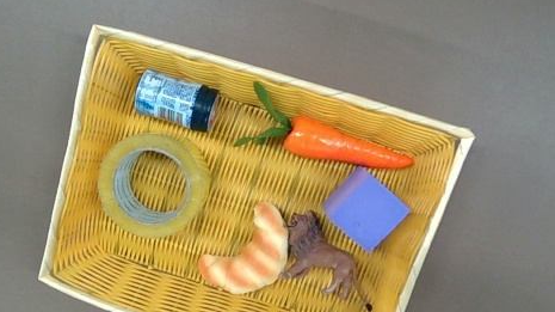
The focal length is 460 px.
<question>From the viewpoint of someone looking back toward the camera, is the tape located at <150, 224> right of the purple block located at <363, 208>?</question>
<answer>yes</answer>
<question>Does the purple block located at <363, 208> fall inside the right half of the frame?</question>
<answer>yes</answer>
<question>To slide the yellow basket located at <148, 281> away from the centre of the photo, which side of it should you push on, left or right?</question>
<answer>right</answer>
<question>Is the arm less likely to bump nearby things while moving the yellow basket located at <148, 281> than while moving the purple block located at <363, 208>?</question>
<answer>no</answer>
